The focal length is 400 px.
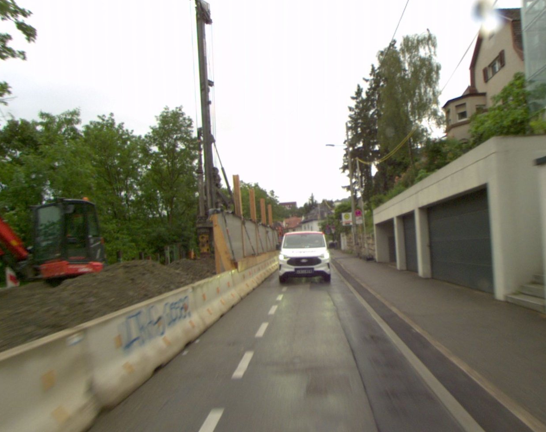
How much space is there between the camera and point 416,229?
12993 mm

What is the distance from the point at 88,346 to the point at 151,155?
37.0 metres

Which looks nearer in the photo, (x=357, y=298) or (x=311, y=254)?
(x=357, y=298)

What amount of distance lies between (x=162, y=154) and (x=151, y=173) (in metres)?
6.49

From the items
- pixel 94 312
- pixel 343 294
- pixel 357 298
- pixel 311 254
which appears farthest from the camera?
pixel 311 254

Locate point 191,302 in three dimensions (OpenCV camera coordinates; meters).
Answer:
(-1.41, 1.57, 7.32)

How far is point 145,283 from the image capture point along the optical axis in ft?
25.7

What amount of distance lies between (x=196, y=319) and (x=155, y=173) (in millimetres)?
39850

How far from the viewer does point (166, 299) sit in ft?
24.8

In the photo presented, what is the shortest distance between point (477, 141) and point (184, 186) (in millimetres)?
24674

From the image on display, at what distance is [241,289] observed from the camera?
11.8 m

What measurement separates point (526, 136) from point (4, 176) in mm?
25525

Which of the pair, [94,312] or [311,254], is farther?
[311,254]

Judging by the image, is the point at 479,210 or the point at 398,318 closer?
the point at 398,318

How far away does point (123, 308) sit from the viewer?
259 inches

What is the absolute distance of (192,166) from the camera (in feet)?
134

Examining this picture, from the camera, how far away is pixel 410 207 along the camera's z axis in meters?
13.6

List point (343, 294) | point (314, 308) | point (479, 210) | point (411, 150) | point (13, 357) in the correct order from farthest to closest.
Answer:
1. point (411, 150)
2. point (343, 294)
3. point (314, 308)
4. point (479, 210)
5. point (13, 357)

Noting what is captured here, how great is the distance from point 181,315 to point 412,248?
424 inches

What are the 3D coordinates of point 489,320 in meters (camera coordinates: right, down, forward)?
(4.22, 2.02, 7.27)

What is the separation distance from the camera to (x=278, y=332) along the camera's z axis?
7.35m

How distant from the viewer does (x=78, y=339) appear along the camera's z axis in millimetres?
4939

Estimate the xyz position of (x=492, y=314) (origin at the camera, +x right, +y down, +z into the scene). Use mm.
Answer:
(4241, 1883, 7185)
